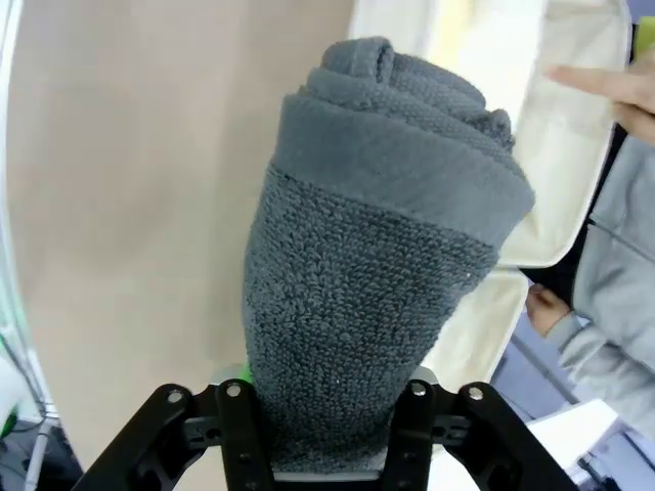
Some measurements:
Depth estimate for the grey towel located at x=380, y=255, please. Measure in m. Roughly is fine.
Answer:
Around 0.08 m.
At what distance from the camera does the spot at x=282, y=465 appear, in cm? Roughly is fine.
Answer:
It's roughly 10 cm from the lens.
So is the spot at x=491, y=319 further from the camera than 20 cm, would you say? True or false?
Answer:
True
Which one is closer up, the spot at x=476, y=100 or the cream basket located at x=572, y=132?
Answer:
Looks like the spot at x=476, y=100.
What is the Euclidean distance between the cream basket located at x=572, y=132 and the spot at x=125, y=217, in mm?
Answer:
Looks like 449 mm.
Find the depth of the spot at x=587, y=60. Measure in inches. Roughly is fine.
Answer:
Looks like 11 in.
